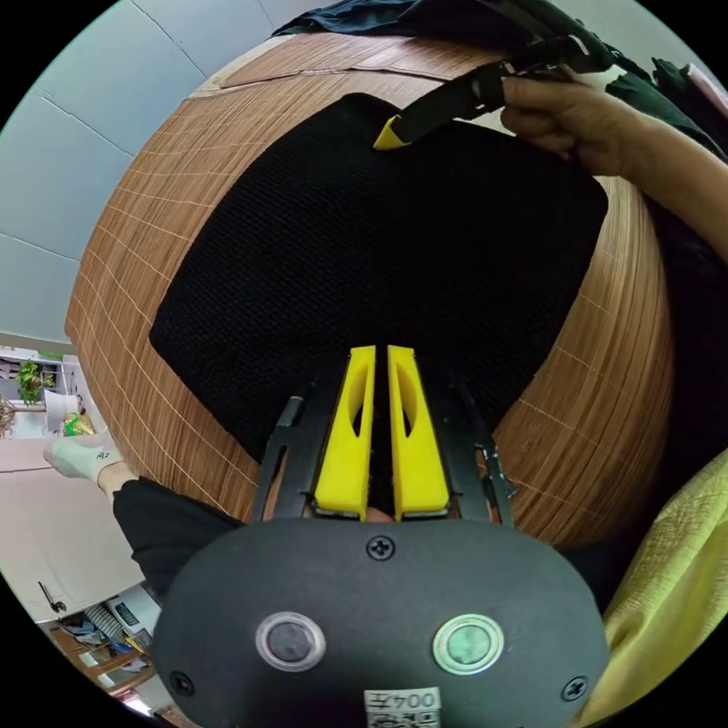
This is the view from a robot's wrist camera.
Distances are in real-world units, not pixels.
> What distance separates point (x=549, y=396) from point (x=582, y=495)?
128 mm
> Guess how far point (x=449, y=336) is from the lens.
153 mm
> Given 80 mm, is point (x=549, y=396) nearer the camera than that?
No
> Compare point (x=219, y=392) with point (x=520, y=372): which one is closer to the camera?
Point (x=520, y=372)
